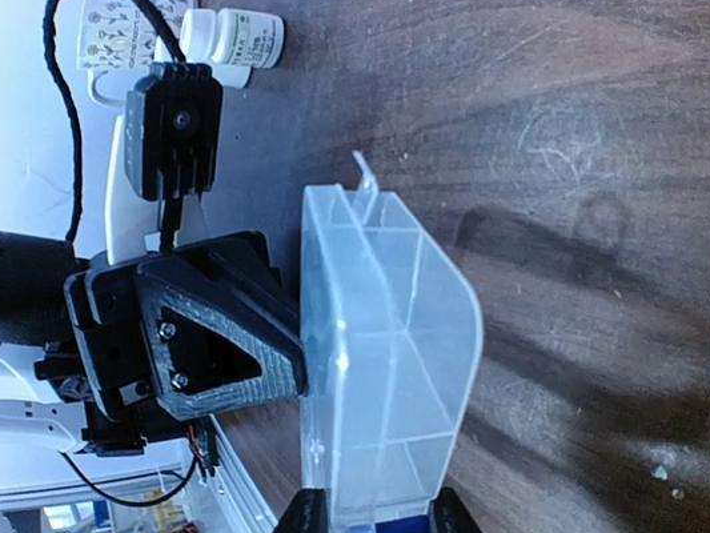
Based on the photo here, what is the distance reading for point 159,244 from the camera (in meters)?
0.194

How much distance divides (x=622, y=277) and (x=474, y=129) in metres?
0.055

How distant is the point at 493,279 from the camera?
111mm

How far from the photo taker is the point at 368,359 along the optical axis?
0.067 metres

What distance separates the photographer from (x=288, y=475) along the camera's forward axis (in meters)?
0.255

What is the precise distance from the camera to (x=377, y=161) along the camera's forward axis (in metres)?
0.151

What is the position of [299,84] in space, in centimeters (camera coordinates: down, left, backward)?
(-8.5, 2.7, -19.9)

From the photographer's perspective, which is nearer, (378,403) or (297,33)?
(378,403)

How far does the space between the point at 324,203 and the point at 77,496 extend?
82.3cm

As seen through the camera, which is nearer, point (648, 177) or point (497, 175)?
point (648, 177)

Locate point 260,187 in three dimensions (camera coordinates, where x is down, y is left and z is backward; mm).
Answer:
(-44, 53, -248)

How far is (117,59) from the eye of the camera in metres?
0.368

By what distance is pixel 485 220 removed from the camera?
112mm

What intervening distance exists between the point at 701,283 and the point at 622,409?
0.032 m

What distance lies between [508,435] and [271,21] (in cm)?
21.2

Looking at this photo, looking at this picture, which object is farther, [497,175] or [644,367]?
[497,175]

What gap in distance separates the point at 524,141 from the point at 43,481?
868mm

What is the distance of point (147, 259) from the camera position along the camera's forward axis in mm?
169

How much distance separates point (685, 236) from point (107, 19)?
45.7 centimetres

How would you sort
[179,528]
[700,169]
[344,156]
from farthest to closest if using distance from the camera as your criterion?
[179,528] > [344,156] > [700,169]

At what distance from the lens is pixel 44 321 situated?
7.82 inches

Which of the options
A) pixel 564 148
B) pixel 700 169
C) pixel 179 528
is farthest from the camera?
pixel 179 528

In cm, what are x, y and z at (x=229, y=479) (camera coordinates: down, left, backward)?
(20.7, 12.4, -39.8)
